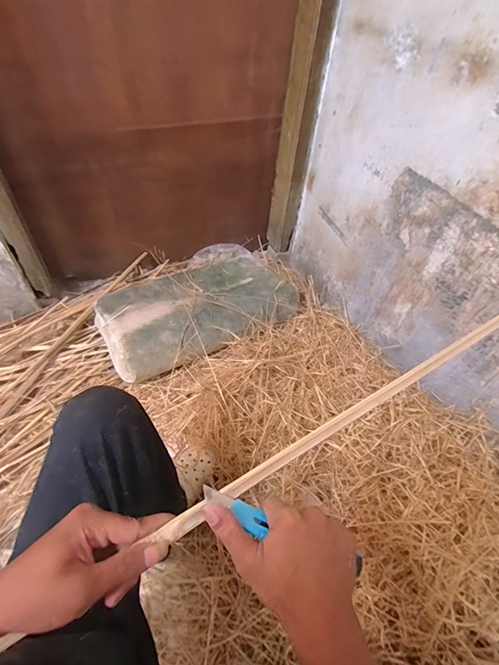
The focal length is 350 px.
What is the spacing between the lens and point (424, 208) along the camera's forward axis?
76.1cm

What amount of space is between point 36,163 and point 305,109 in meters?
0.78

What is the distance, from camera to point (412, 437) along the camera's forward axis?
2.296 feet

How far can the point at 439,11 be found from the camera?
2.075ft

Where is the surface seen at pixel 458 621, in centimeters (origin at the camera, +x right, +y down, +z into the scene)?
(35.3, 48.8, 59.5)

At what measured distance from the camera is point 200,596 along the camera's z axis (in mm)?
705

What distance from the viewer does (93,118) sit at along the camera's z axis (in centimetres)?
96.2

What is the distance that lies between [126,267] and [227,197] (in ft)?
1.48

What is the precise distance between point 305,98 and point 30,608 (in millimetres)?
1186

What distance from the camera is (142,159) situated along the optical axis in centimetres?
107.6

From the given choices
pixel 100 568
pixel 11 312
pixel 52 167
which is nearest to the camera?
pixel 100 568

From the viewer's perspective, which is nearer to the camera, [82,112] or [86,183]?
[82,112]

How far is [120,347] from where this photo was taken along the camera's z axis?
972 mm

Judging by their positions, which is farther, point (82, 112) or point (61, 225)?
point (61, 225)

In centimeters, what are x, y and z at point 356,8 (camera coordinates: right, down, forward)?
(24.6, -74.1, 80.6)

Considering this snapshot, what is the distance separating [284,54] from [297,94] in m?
0.11

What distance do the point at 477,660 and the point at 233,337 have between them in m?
0.85

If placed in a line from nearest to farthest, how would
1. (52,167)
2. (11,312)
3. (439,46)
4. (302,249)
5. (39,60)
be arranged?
1. (439,46)
2. (39,60)
3. (52,167)
4. (11,312)
5. (302,249)

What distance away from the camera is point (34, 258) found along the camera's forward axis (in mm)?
1051

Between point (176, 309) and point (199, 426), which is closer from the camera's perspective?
point (199, 426)

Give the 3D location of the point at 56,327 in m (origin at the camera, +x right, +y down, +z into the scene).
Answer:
(-0.595, -0.017, 1.085)

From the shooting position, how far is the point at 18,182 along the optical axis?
3.315 ft

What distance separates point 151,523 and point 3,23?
1111 mm
